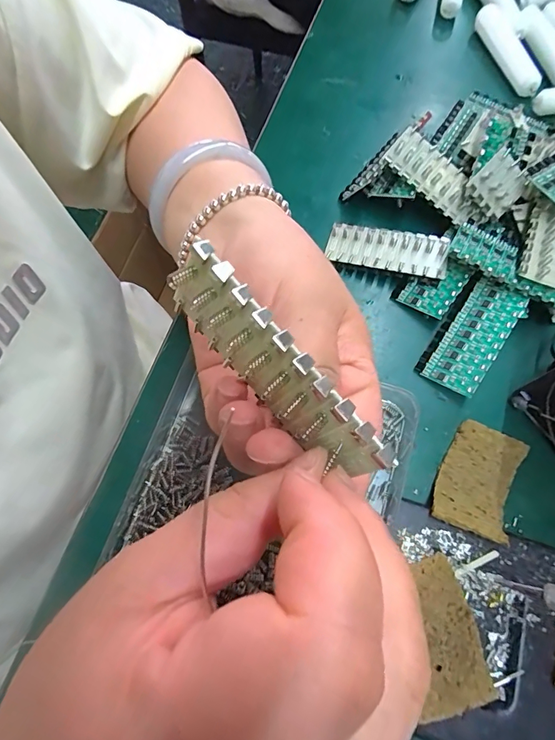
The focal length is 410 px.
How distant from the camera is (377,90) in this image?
336mm

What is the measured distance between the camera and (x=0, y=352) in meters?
0.196

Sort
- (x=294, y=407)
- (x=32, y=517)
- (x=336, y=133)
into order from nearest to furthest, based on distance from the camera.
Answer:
(x=294, y=407) < (x=32, y=517) < (x=336, y=133)

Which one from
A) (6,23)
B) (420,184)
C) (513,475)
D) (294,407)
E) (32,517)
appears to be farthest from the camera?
(420,184)

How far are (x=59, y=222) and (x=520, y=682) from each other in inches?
12.65

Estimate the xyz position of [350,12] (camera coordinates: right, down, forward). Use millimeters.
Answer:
(64, -314, 360)

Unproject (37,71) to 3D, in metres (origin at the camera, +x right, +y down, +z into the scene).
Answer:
(-0.109, -0.135, 0.185)

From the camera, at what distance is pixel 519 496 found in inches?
9.21

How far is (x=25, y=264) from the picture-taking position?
0.187 metres

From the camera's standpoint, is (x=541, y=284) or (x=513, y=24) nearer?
(x=541, y=284)

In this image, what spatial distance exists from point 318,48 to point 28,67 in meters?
0.260

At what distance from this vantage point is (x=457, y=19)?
0.353 metres

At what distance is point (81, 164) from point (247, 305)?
0.191 m

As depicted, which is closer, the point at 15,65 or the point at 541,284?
the point at 15,65

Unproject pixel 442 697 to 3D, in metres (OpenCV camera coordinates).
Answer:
(0.075, 0.150, 0.187)

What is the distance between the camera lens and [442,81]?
1.099 ft

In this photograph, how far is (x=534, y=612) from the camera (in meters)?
0.200

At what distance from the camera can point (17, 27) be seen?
173 millimetres

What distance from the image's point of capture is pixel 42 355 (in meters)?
0.206

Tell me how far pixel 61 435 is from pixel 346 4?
0.422 m

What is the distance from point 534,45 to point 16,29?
1.220ft

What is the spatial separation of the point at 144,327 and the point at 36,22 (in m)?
0.227

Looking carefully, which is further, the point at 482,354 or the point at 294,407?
the point at 482,354
